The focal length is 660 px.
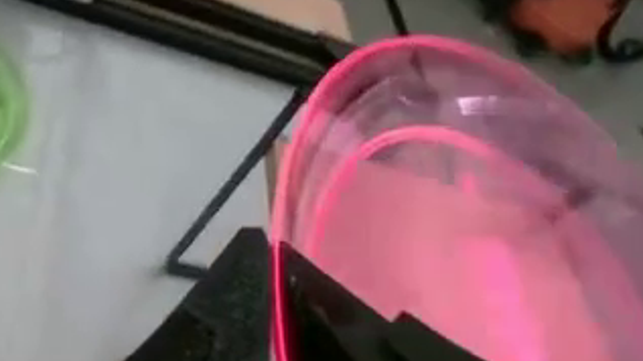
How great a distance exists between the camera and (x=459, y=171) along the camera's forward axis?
16.9cm

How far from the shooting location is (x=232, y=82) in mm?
577

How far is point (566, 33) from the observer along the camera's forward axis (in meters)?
3.035

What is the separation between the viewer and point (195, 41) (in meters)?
0.562

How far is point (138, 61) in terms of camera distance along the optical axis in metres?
0.526

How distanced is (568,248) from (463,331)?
43 mm

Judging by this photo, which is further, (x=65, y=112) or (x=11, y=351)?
(x=65, y=112)

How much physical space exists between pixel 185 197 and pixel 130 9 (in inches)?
7.28

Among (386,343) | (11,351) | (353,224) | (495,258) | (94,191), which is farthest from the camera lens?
(94,191)

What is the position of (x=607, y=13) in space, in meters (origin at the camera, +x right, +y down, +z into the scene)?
(1.194, -0.721, 3.015)

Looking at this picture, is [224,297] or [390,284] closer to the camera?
[224,297]

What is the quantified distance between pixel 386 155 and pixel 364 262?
0.089 feet

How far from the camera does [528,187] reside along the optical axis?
177 millimetres

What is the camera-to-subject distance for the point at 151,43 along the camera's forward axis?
54.8 centimetres

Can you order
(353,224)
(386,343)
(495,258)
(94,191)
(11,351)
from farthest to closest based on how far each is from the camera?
(94,191), (11,351), (495,258), (353,224), (386,343)

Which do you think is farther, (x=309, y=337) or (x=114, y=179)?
(x=114, y=179)

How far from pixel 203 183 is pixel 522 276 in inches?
13.74

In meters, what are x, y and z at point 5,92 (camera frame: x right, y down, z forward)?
(-0.223, -0.062, 0.430)

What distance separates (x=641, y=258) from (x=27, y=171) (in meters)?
0.355

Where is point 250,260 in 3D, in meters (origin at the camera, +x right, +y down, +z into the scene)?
(-0.010, 0.011, 0.091)

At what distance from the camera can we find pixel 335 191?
0.144 metres

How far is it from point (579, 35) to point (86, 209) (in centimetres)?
299.9

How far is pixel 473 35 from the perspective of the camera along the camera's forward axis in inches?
115.88
